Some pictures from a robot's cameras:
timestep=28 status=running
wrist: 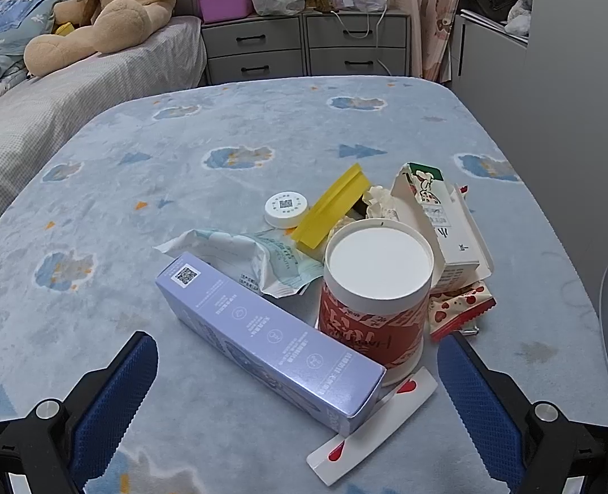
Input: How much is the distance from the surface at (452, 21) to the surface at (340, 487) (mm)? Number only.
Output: 1664
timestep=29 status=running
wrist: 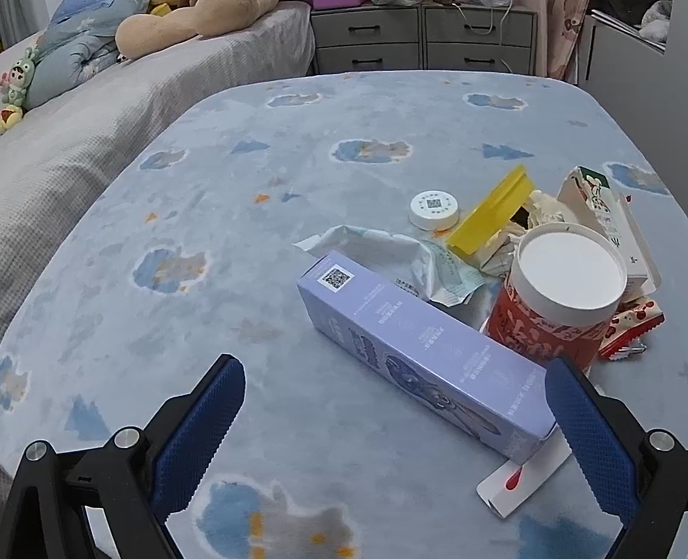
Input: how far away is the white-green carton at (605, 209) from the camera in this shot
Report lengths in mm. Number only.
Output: 191
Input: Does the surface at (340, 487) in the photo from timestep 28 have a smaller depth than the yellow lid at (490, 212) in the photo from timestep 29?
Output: Yep.
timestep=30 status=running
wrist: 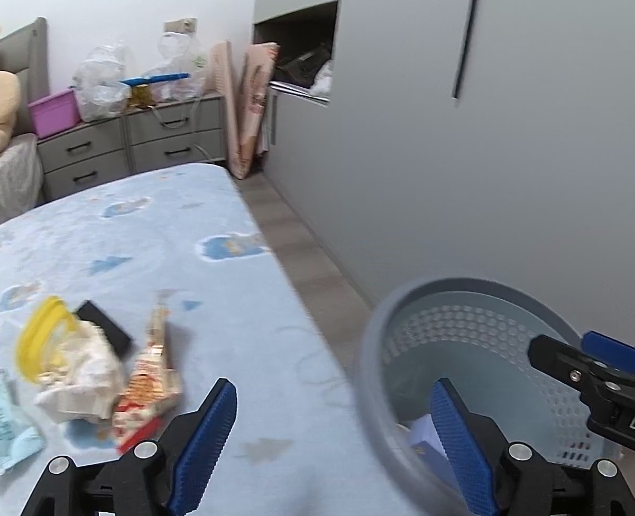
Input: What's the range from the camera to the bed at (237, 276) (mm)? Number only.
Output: 316
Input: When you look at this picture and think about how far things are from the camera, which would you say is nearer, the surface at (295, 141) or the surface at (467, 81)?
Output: surface at (467, 81)
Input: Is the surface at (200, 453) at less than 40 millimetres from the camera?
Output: Nope.
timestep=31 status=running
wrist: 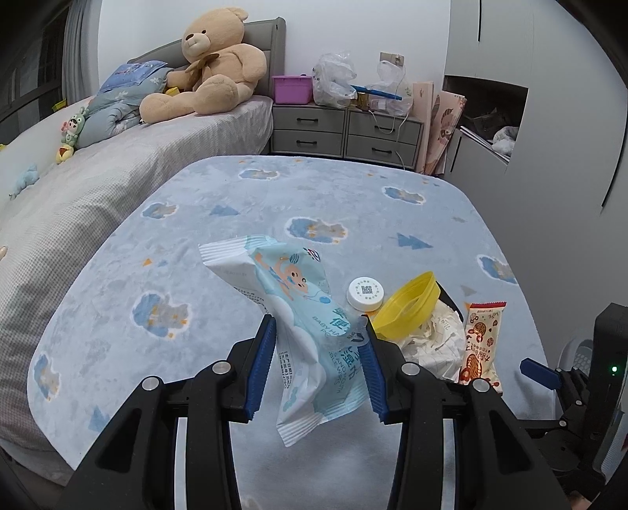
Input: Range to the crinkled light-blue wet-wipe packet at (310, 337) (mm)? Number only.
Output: 94
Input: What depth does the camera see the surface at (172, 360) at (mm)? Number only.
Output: 191
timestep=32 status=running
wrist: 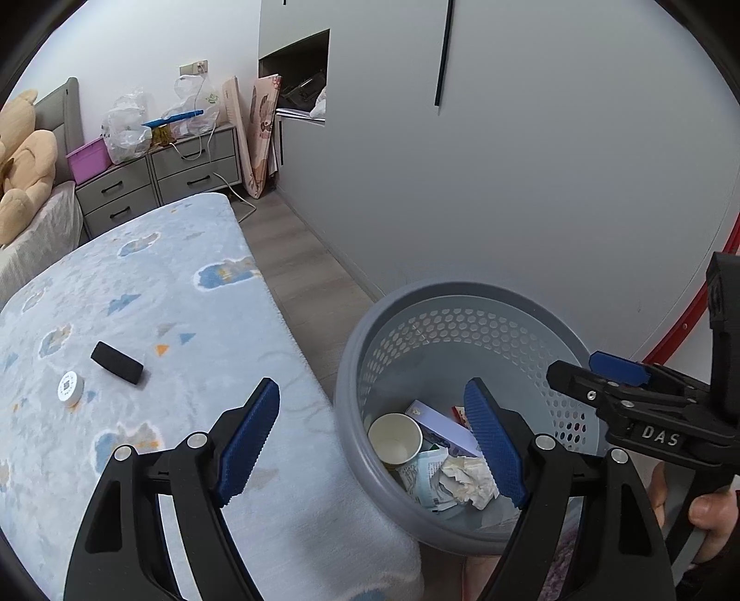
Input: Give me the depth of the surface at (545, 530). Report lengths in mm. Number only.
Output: 39
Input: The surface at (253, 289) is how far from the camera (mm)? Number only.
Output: 283
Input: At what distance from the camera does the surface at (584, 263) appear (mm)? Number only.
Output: 325
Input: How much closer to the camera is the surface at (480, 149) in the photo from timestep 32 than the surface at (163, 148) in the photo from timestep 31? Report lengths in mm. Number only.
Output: 110
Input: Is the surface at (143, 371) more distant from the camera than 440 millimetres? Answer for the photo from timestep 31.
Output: Nope.
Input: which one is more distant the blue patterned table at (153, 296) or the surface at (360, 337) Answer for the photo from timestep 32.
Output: blue patterned table at (153, 296)
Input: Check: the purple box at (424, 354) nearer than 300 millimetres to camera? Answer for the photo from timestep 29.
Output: Yep.
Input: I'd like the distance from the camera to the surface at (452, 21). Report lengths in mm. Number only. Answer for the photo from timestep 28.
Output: 1200
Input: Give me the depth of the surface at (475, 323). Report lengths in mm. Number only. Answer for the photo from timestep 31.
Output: 220
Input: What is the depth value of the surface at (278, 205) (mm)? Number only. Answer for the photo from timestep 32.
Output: 1388
